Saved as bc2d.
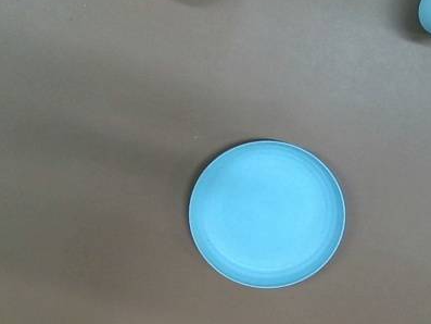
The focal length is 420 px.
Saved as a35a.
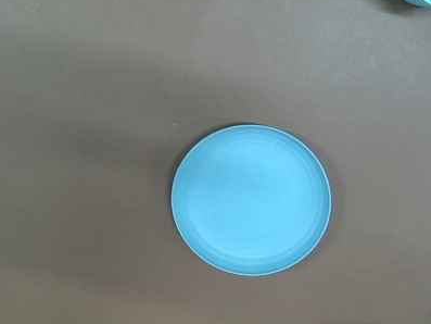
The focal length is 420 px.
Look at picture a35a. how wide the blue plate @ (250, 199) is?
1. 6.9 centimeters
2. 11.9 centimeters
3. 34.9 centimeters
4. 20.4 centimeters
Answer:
4
